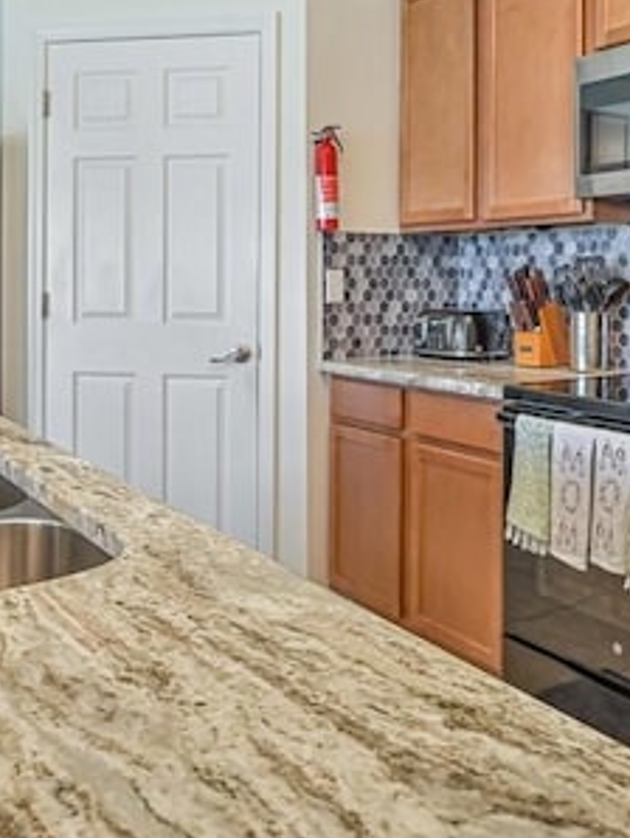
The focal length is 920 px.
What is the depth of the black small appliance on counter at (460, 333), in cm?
319.9
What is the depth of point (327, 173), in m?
3.148
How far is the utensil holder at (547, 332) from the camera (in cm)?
293.6
